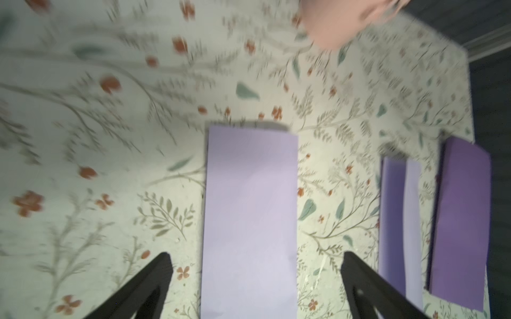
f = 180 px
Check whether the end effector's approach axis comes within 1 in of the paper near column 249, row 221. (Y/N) N
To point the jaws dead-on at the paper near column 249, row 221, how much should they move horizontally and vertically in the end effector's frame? left 0.6 cm, then down 6.6 cm
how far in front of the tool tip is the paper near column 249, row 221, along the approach ~9.1 cm
